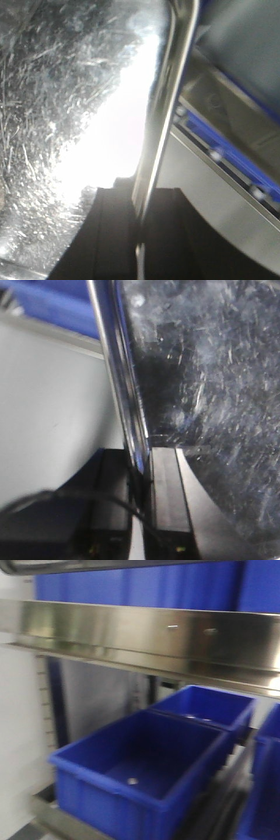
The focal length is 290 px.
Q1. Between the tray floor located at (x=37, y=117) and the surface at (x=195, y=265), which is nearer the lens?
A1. The surface at (x=195, y=265).

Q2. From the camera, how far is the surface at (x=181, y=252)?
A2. Roughly 7.5 centimetres.

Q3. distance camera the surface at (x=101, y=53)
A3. Roughly 14.4 centimetres.

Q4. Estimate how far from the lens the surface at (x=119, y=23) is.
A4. Roughly 14.0 centimetres.

